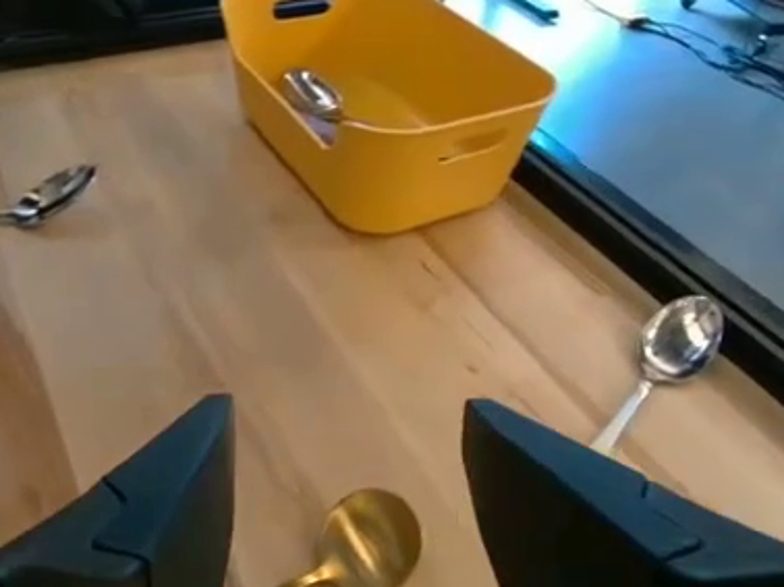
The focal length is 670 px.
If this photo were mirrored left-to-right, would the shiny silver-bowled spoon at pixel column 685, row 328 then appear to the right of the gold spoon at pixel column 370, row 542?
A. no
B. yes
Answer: A
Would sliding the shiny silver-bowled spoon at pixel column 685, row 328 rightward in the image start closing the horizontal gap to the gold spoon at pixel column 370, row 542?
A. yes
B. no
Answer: B
